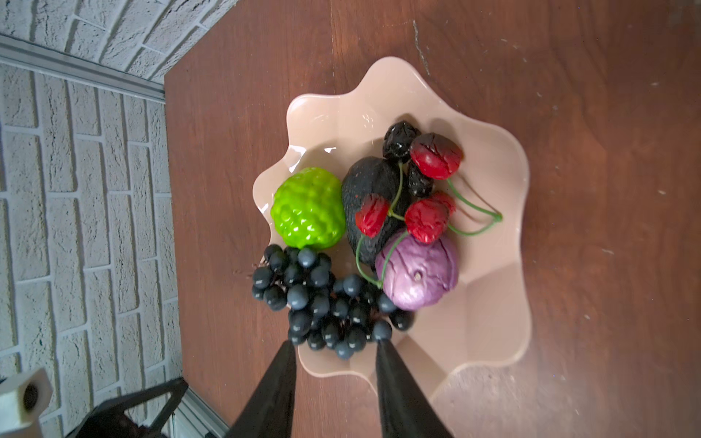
Projected onto the approach axis, the distance from the fingertips to the purple fruit at (421, 273) comes to 7 centimeters.
The TCP must translate sideways to align with the purple fruit at (421, 273), by 6 centimeters right.
